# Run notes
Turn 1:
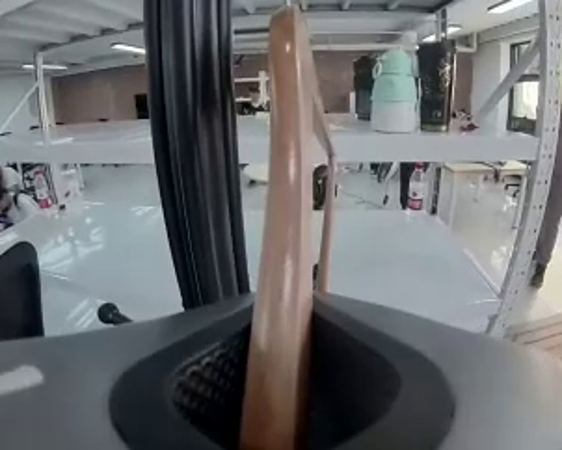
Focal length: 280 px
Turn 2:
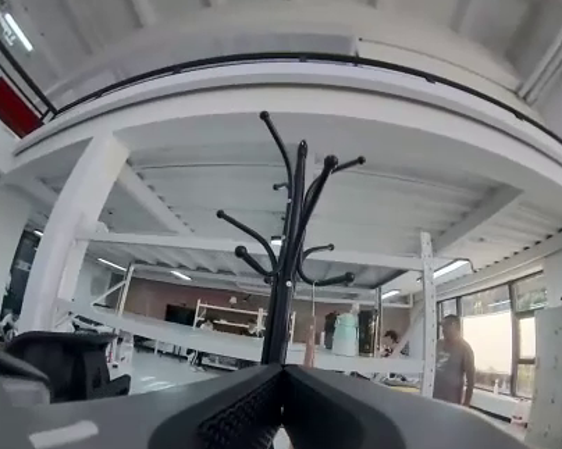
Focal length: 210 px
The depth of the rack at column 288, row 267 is 16.4 inches.
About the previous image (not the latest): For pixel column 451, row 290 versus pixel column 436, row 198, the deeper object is pixel column 436, row 198.
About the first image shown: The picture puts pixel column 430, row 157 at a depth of 18.2 inches.
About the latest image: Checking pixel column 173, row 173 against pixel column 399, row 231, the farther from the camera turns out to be pixel column 399, row 231.
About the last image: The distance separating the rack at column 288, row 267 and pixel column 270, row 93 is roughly 48.0 inches.
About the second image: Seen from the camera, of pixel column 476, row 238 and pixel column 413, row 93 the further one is pixel column 476, row 238.
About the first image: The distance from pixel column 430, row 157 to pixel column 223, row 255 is 17.4 inches.
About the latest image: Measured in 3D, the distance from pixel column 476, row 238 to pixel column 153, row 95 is 154.7 inches.
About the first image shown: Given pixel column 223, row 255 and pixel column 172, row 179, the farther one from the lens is pixel column 223, row 255.
